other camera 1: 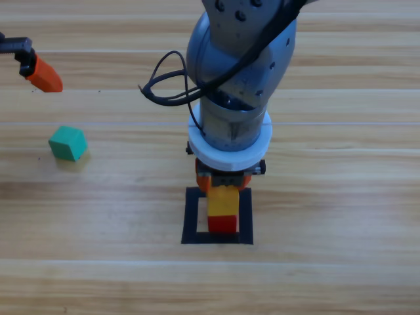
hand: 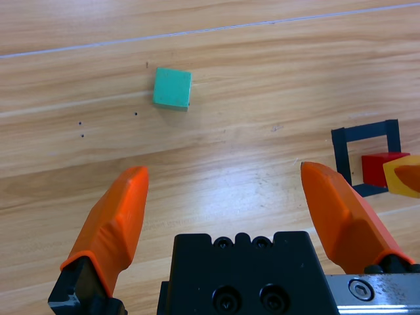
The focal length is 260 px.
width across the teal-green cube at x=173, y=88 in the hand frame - 42 mm.
